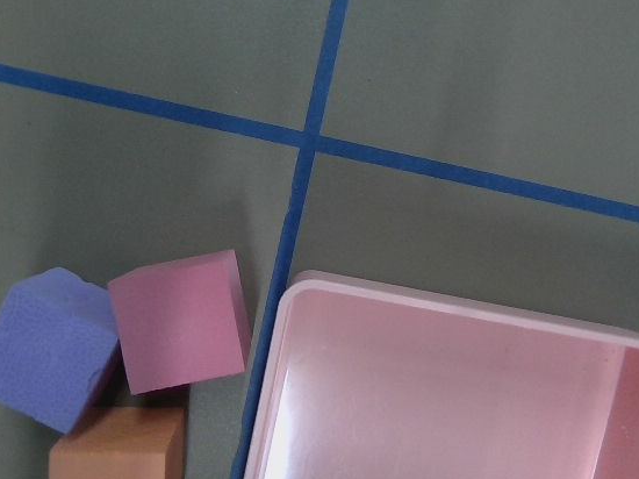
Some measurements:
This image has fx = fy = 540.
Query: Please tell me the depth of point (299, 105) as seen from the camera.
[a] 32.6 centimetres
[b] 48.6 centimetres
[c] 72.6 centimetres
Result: a
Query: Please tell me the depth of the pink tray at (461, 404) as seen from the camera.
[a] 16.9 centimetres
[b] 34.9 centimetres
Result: b
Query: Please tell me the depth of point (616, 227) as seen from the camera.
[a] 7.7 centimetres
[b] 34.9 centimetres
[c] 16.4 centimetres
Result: b
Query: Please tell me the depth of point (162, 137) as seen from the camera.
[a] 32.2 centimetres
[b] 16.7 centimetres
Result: a
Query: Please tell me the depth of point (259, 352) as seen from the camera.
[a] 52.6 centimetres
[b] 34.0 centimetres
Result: b
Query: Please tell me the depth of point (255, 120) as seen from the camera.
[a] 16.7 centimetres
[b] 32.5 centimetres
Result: b
